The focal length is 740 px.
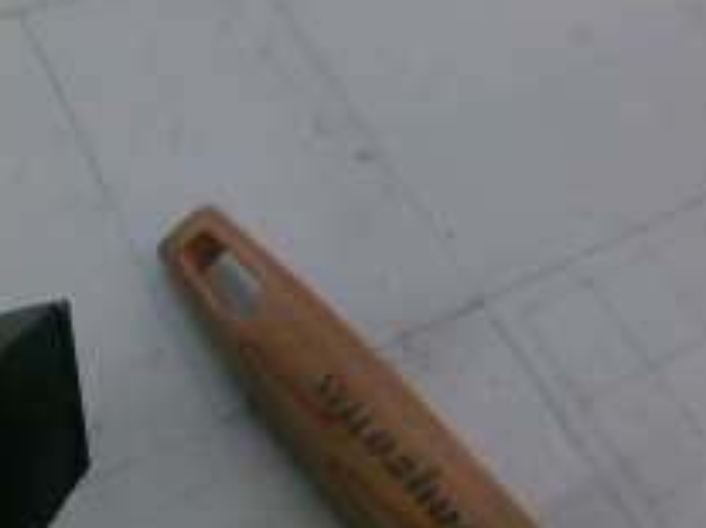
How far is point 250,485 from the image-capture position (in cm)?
13.8

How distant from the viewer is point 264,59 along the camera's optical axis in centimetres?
19.7

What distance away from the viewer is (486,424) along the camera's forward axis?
0.151 meters

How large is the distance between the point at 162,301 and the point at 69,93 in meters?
0.063

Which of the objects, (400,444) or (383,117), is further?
(383,117)

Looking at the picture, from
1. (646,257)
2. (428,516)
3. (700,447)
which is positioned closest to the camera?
(428,516)

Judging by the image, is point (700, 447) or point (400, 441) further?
point (700, 447)

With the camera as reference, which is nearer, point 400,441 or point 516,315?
point 400,441

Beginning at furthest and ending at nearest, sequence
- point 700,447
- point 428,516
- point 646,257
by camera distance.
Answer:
point 646,257 → point 700,447 → point 428,516

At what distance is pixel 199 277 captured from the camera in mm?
152

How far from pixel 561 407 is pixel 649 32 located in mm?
130

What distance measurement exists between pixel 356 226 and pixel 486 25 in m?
0.083

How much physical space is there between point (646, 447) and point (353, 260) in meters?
0.074

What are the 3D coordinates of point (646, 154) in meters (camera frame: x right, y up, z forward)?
(0.078, 0.029, 0.197)

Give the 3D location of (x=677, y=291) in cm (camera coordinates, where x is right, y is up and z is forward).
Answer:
(7.7, -0.7, 17.4)

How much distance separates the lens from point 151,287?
158mm

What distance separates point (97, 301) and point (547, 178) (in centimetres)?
11.2

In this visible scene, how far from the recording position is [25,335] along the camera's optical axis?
81 millimetres

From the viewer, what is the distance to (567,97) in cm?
20.4

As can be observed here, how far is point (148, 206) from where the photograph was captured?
169 mm

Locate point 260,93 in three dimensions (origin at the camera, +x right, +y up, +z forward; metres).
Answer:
(-0.023, 0.043, 0.191)

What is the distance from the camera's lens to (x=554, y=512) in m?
0.143

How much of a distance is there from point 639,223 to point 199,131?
0.111m
